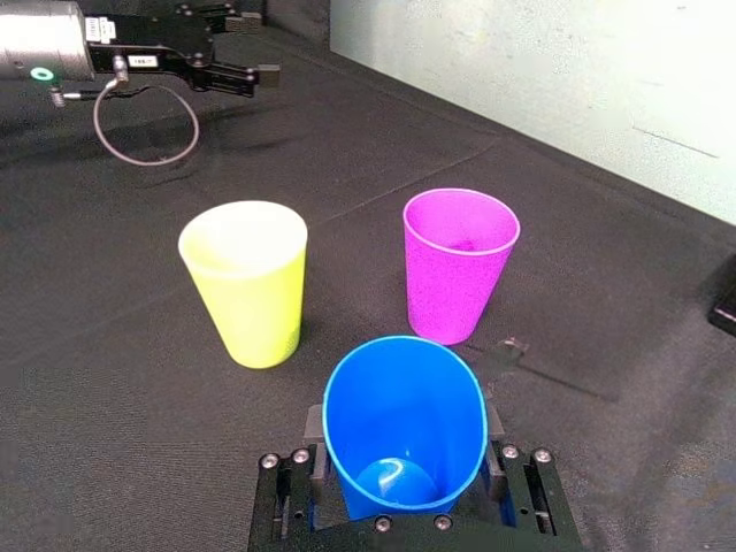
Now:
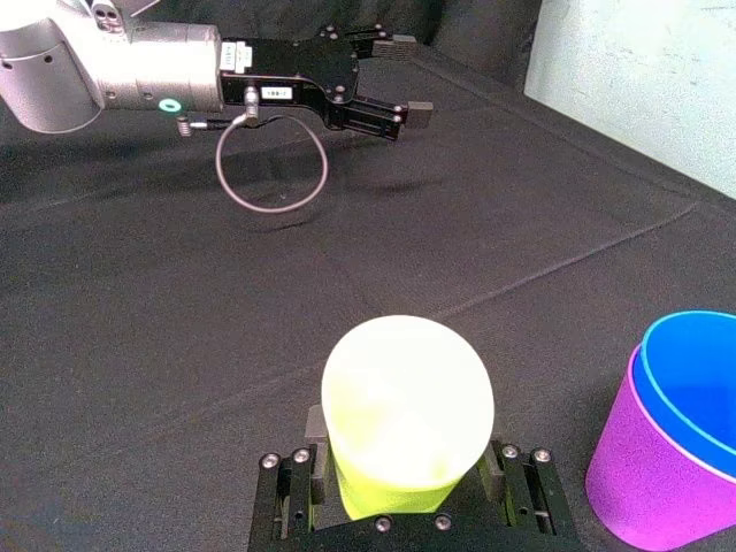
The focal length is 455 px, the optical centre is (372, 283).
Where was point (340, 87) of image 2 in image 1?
[199, 54]
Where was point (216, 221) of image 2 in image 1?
[102, 182]
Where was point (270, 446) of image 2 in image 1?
[172, 327]
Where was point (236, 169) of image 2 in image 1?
[118, 139]
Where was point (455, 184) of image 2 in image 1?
[315, 139]
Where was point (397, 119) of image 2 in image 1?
[250, 78]
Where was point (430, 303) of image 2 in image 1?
hidden
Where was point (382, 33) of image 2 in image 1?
[232, 11]
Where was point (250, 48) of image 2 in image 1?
[112, 23]
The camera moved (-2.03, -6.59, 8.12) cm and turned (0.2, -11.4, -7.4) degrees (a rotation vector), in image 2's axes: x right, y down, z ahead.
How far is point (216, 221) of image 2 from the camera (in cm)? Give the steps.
In image 1: (102, 182)
Lens distortion: small
With the camera's turn undone = (102, 182) rotated by (-0.2, 11.4, 7.4) degrees = (226, 167)
Shift in y = 167 - 221 = -54 px
Pixels from centre = 167 - 283 = -116 px
Depth = (focal length * move down - pixels from centre * move ahead) / shift = (455 * (-6.59) - (-116) * 8.12) / (-54) = (-2998.45 - (-941.92)) / (-54) = -2056.53 / (-54) = 38.1 cm
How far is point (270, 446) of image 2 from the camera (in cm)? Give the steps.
In image 1: (172, 327)
Lens distortion: small
With the camera's turn undone = (172, 327) rotated by (-0.2, 11.4, 7.4) degrees = (269, 307)
Shift in y = 307 - 446 = -139 px
Pixels from centre = 307 - 283 = 24 px
Depth = (focal length * move down - pixels from centre * move ahead) / shift = (455 * (-6.59) - 24 * 8.12) / (-139) = (-2998.45 - 194.88) / (-139) = -3193.33 / (-139) = 23.0 cm
